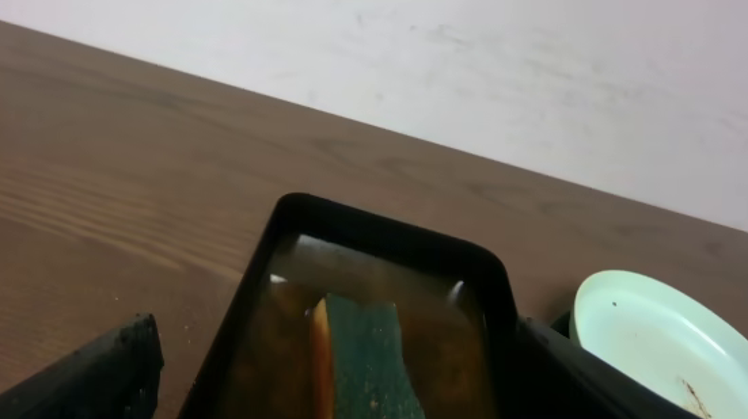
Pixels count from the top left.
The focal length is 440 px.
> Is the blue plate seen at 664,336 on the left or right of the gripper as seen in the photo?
right
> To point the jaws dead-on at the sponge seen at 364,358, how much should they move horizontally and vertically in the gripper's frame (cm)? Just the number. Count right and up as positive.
[1.7, -13.3]
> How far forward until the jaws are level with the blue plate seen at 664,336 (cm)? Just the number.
19.7
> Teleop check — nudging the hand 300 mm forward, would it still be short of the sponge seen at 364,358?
No.
